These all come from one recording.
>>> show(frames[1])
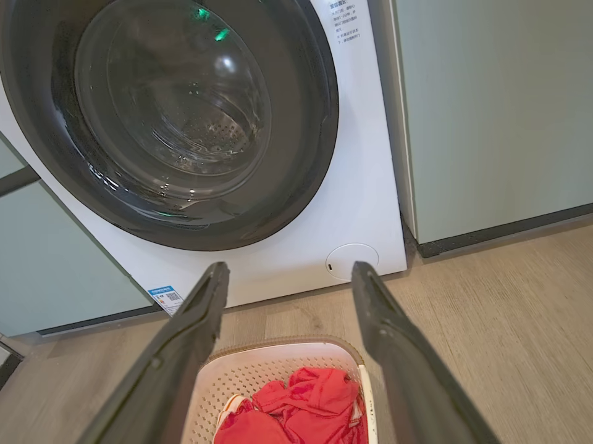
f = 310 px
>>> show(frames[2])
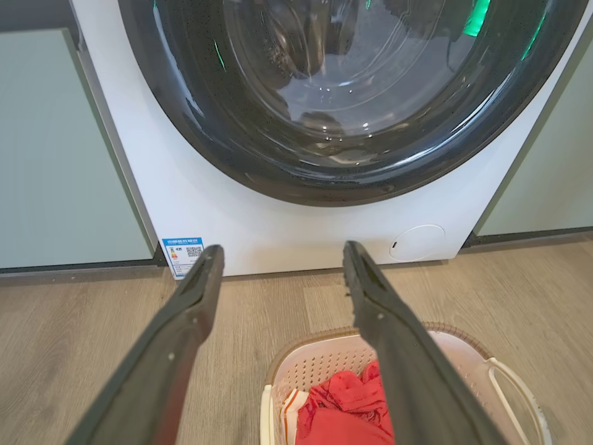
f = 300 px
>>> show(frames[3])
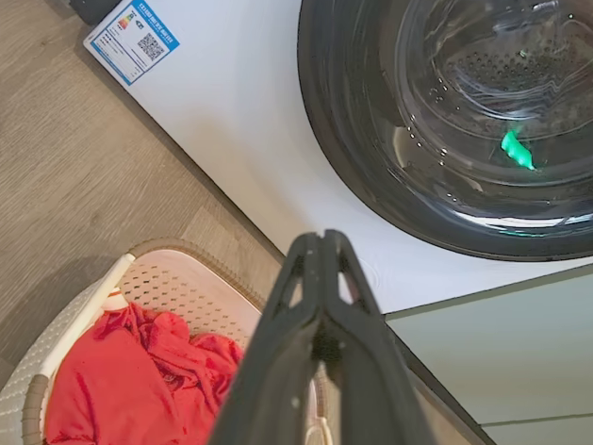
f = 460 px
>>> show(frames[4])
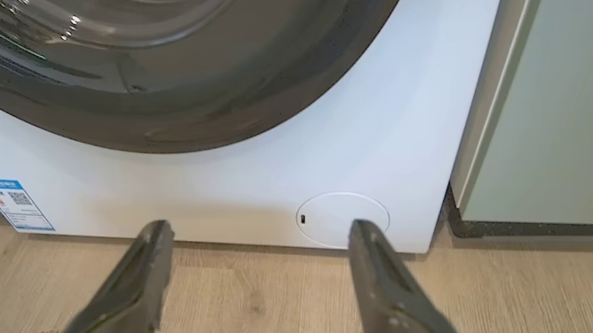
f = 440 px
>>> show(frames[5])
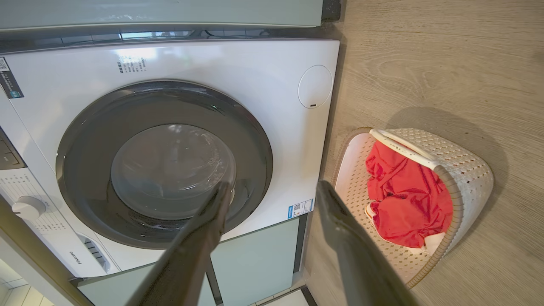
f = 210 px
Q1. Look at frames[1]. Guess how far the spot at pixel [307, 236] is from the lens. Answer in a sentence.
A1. The spot at pixel [307, 236] sits 61.7 centimeters from the camera.

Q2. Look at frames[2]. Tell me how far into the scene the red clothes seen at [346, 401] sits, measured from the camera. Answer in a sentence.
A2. The camera is separated from the red clothes seen at [346, 401] by 41.7 centimeters.

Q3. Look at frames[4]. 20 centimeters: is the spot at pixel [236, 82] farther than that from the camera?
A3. Yep

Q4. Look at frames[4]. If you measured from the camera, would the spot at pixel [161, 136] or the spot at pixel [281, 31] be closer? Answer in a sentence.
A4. When the spot at pixel [161, 136] and the spot at pixel [281, 31] are compared by distance to the camera, the closer is the spot at pixel [281, 31].

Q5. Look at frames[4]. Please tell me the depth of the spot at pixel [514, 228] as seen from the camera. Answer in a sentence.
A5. The estimated depth of the spot at pixel [514, 228] from the camera is 57.0 centimeters.

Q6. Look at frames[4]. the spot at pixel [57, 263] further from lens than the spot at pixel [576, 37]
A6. Yep

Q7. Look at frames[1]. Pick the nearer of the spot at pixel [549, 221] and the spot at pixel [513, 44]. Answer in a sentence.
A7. Of the spot at pixel [549, 221] and the spot at pixel [513, 44], the shallower in depth is the spot at pixel [513, 44].

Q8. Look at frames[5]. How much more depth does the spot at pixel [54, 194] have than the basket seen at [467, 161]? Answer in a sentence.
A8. Taking the basket seen at [467, 161] as the reference, the spot at pixel [54, 194] is farther away by 15.0 centimeters.

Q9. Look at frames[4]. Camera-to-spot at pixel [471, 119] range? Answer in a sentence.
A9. The z-distance from the camera to the spot at pixel [471, 119] is 47.6 centimeters.

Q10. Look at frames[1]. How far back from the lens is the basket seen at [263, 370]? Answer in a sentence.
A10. The camera sees the basket seen at [263, 370] at a depth of 53.3 centimeters.

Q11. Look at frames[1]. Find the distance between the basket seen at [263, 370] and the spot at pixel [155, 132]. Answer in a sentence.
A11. The real-world distance between the basket seen at [263, 370] and the spot at pixel [155, 132] is approximately 45.2 centimeters.

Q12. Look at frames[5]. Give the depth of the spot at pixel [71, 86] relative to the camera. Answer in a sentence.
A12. The estimated depth of the spot at pixel [71, 86] from the camera is 38.5 centimeters.

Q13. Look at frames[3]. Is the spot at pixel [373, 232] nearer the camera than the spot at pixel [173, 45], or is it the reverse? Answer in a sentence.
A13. Of the two, the spot at pixel [373, 232] and the spot at pixel [173, 45], the one nearest the camera is the spot at pixel [173, 45].

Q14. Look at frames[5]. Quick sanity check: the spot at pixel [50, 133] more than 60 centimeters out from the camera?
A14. Nope

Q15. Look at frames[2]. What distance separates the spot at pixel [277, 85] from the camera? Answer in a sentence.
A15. Relative to the camera, the spot at pixel [277, 85] sits at a depth of 37.6 centimeters.

